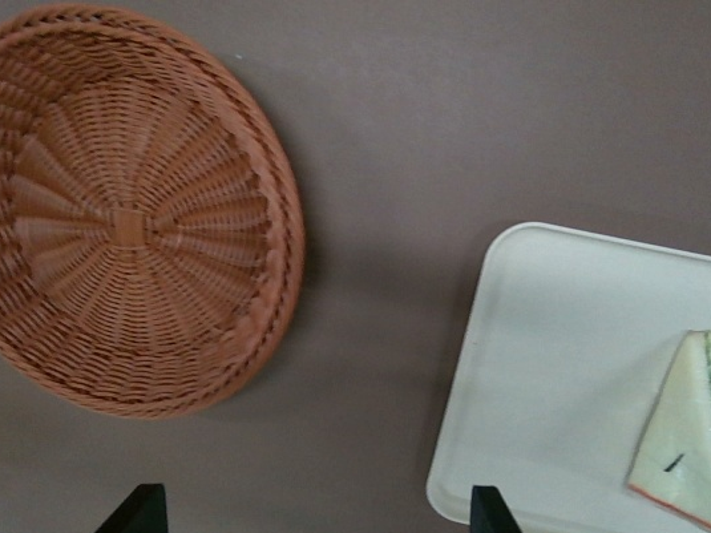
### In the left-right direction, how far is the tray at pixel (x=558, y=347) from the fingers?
Right: 169 mm

